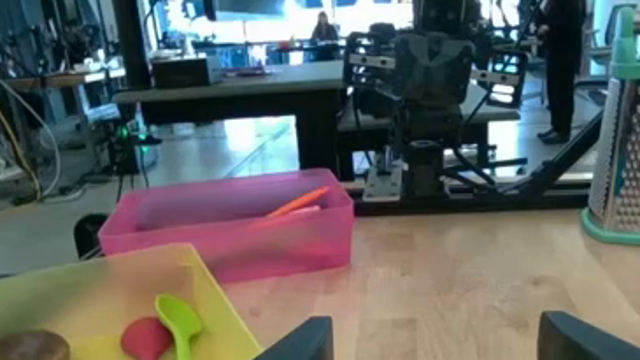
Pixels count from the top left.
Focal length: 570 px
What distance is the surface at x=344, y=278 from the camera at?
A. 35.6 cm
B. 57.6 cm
B
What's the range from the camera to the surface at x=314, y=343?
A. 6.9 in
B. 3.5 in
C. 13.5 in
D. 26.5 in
B
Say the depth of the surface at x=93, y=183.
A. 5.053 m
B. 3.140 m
A
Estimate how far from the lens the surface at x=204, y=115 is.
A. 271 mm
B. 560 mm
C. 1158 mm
C
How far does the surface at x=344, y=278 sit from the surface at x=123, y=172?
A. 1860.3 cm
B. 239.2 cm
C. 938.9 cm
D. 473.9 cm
D
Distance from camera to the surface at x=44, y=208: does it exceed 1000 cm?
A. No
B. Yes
A
